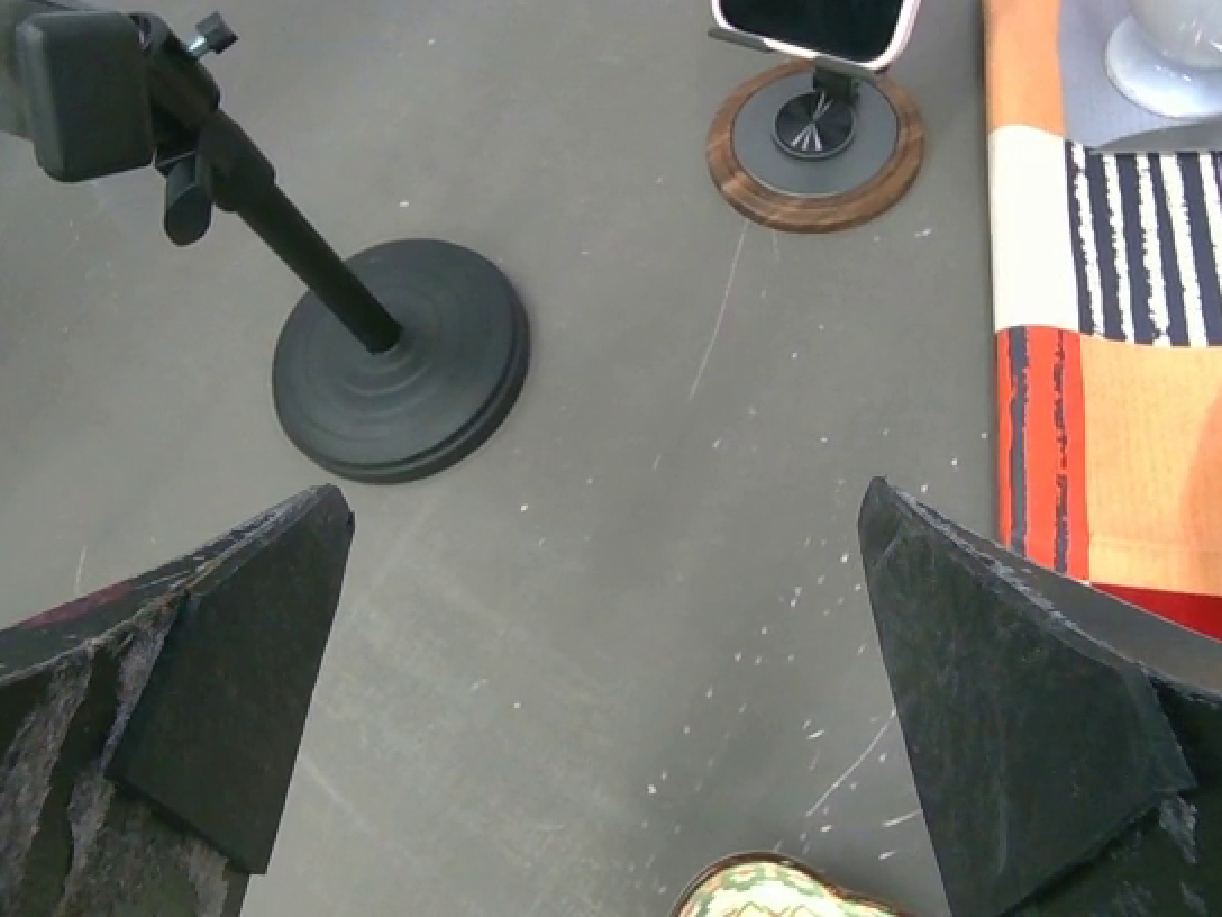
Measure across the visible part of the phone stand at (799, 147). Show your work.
True size ≈ 9.2 cm
Edges: (710, 132), (918, 168)
Size in pixels = √((918 - 710)² + (168 - 132)²) = 211 px
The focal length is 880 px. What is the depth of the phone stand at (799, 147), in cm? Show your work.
Distance = focal length · true size / size in pixels = 880 · 9.2 / 211 = 38.4 cm
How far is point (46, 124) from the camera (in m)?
0.191
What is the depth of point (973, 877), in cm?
10.3
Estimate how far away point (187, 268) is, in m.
0.428
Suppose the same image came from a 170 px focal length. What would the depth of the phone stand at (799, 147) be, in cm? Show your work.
Distance = focal length · true size / size in pixels = 170 · 9.2 / 211 = 7.4 cm
